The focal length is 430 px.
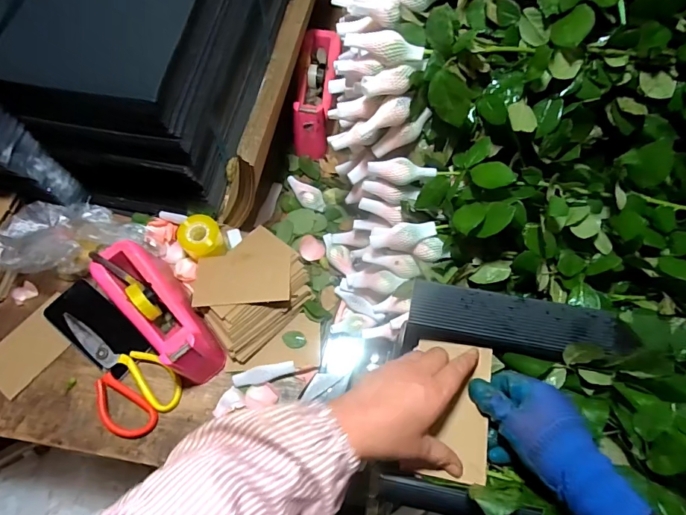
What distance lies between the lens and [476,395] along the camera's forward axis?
44.6 cm

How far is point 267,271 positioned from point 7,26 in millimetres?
455

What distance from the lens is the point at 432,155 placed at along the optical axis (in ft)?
1.73

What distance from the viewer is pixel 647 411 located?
421 mm

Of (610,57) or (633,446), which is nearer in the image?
(633,446)

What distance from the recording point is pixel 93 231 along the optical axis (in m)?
0.66

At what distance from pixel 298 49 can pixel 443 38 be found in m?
0.37

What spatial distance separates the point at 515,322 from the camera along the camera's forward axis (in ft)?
1.50

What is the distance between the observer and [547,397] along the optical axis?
401 millimetres

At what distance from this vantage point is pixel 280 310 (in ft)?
2.02

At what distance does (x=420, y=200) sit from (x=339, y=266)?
182mm

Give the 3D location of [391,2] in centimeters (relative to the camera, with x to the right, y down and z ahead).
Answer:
(5.7, -29.9, 50.1)

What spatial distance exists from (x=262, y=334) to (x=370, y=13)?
43.6 cm

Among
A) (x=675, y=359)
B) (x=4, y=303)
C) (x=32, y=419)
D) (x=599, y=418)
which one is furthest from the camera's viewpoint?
(x=4, y=303)

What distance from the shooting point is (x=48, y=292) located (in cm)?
65.8

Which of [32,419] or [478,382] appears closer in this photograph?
[478,382]

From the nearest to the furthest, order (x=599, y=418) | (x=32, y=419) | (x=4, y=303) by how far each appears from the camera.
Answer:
1. (x=599, y=418)
2. (x=32, y=419)
3. (x=4, y=303)

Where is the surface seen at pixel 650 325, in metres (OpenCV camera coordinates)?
(0.348, 0.077, 0.483)

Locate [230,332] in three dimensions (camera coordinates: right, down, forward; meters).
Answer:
(-0.155, 0.103, 0.589)

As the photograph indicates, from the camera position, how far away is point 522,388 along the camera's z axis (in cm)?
42.3

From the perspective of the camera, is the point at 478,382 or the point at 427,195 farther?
the point at 427,195

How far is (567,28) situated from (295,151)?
1.465ft

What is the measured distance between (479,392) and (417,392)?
0.10 meters
